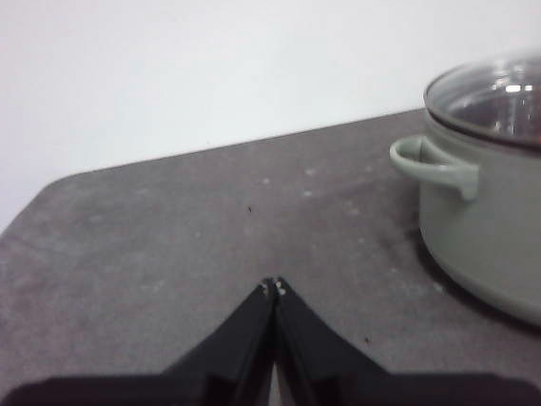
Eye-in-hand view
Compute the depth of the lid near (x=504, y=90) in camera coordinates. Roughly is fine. It's roughly 38 centimeters from the lens.
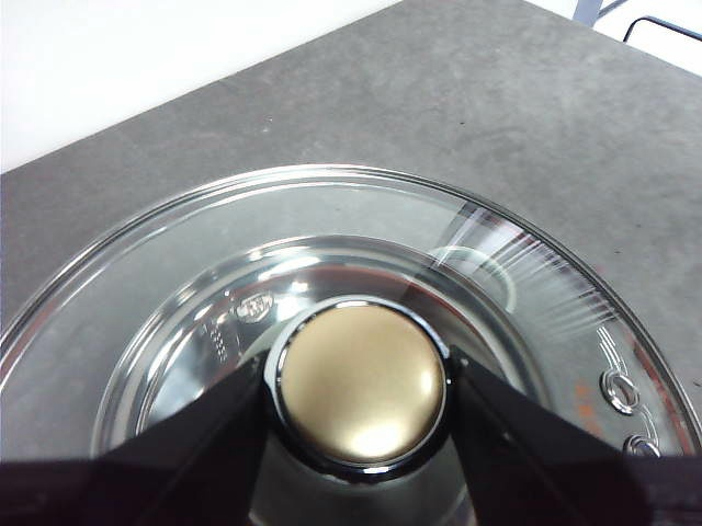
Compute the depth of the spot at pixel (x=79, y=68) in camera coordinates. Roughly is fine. It's roughly 55 centimeters from the lens.
